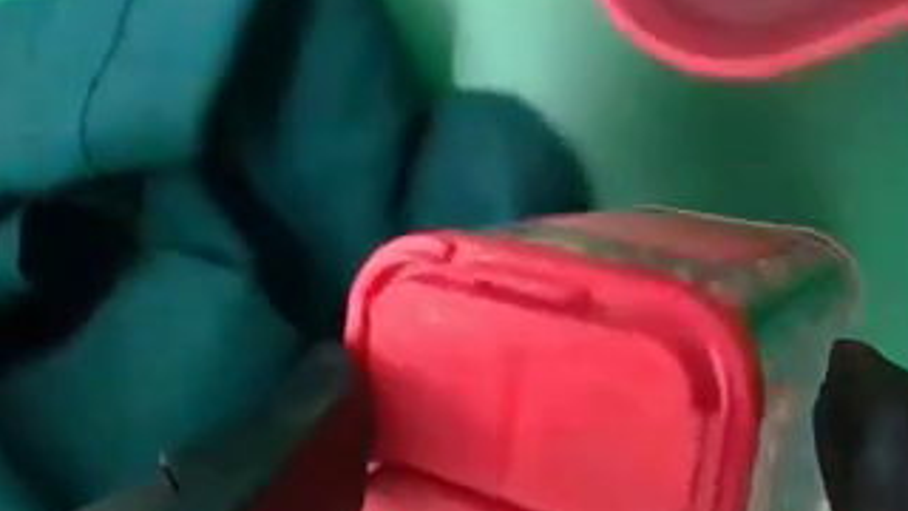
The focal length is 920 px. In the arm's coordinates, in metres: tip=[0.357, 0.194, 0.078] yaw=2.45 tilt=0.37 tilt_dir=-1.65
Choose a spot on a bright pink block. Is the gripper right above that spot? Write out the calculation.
Bright pink block: at (540, 466)
Spot straight below the gripper: (589, 393)
Offset right in the image ≈ -0.002 m
Offset up in the image ≈ -0.003 m
Image right, in the arm's axes = (cos(yaw), sin(yaw)) = (cos(2.45), sin(2.45)) = (-0.770, 0.638)
Image up, in the arm's axes = (-sin(yaw), cos(yaw)) = (-0.638, -0.770)
Move = offset right * image right + offset up * image up = -0.002 * (-0.770, 0.638) + (-0.003) * (-0.638, -0.770) = (0.003, 0.001) m
Goal = tip + move = (0.357, 0.194) + (0.003, 0.001) = (0.360, 0.195) m
Length of the move = sqrt(0.003^2 + 0.001^2) = 0.003 m
Lined up (within 0.02 m)? 0.003 < 0.02, so yes
